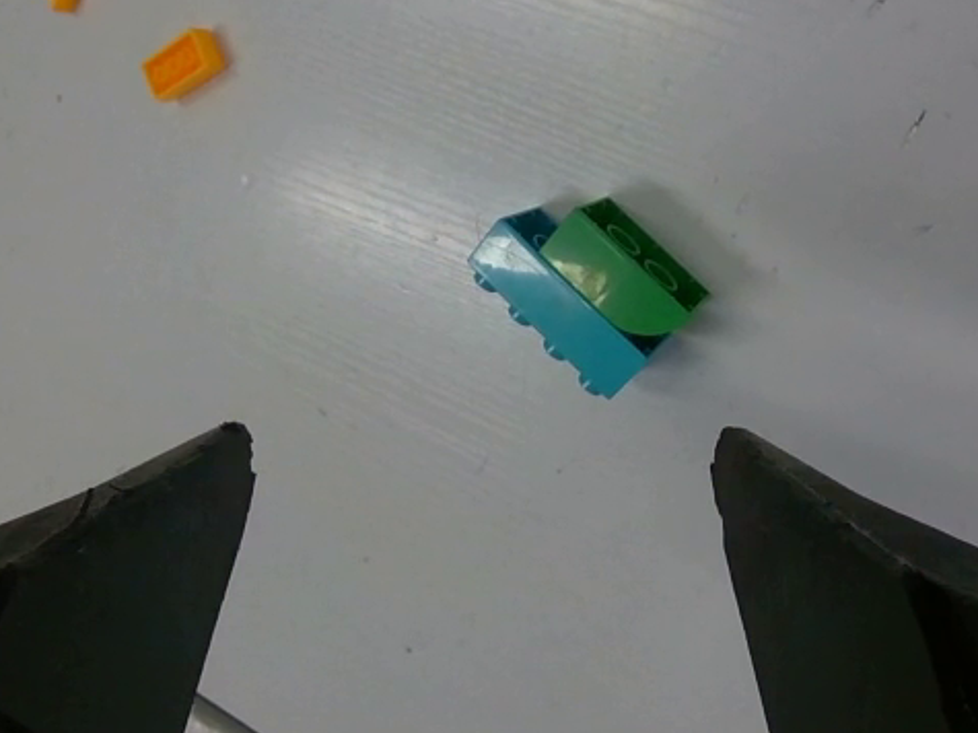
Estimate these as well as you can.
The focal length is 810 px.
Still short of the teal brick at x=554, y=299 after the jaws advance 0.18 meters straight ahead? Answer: No.
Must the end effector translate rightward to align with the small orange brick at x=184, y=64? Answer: No.
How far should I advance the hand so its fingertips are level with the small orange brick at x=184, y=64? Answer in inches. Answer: About 7.9 inches.
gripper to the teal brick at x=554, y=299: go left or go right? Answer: Right.
